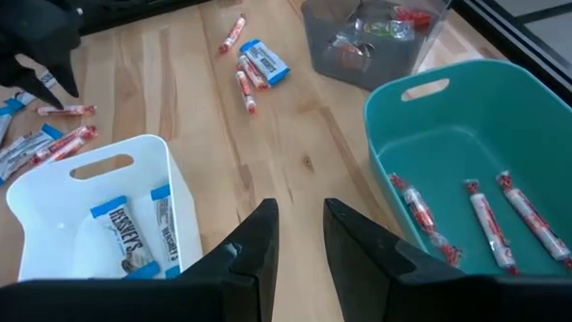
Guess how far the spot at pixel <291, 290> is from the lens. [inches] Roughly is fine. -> 10 in
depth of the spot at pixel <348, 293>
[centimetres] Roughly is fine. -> 8 cm
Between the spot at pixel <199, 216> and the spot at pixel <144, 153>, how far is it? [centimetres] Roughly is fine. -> 8 cm
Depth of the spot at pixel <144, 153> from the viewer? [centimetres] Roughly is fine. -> 28 cm
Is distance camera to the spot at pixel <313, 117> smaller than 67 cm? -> Yes
